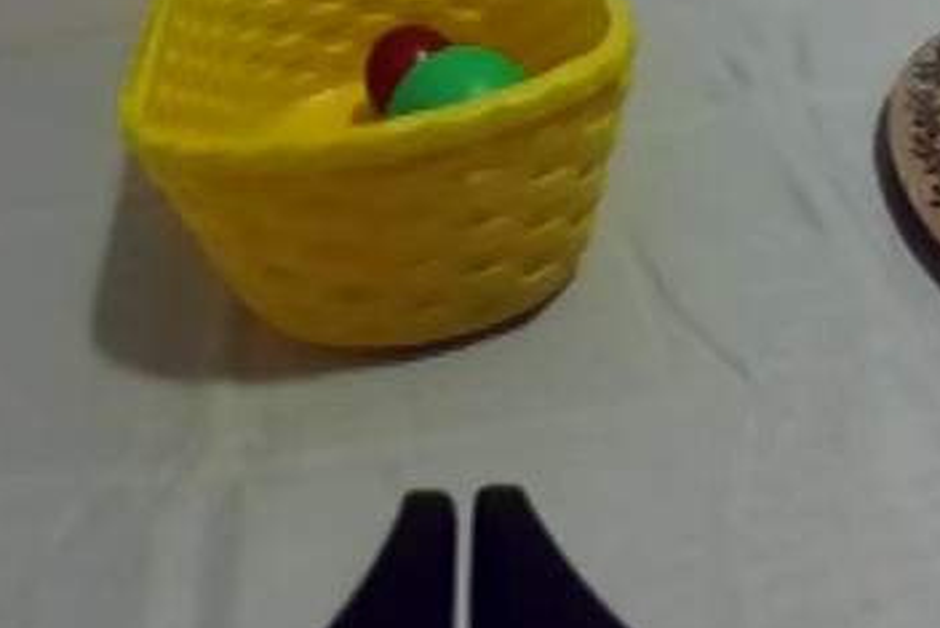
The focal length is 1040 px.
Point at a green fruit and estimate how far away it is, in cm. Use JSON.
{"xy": [465, 62], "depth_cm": 43.2}
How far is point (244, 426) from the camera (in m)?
0.379
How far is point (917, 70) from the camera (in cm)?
46.4
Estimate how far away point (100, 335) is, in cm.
43.2
